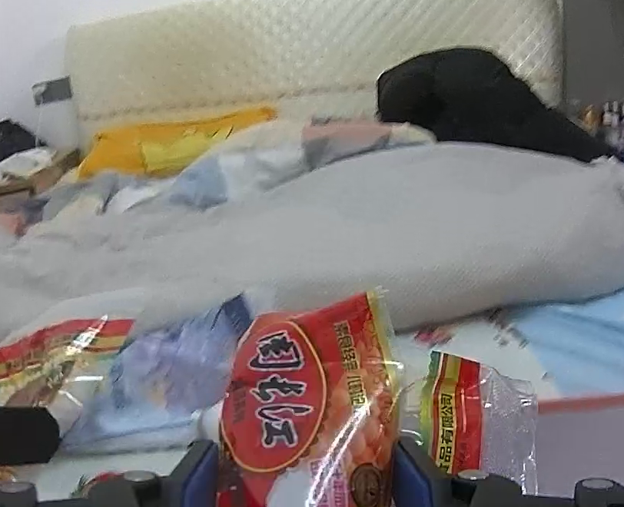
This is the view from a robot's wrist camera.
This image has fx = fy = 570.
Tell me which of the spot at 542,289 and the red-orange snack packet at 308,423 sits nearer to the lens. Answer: the red-orange snack packet at 308,423
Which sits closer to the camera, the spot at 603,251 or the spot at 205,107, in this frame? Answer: the spot at 603,251
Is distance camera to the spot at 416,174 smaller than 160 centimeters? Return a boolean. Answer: true
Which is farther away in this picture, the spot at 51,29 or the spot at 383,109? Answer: the spot at 51,29
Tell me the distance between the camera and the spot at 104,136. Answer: 191 centimeters
